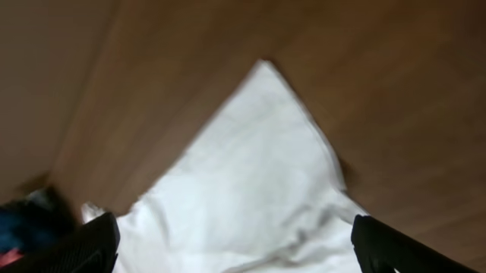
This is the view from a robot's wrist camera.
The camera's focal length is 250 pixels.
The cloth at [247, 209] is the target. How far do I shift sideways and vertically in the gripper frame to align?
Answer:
right by 0.7 cm and down by 15.5 cm
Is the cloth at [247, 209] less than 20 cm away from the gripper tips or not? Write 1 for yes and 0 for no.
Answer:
0
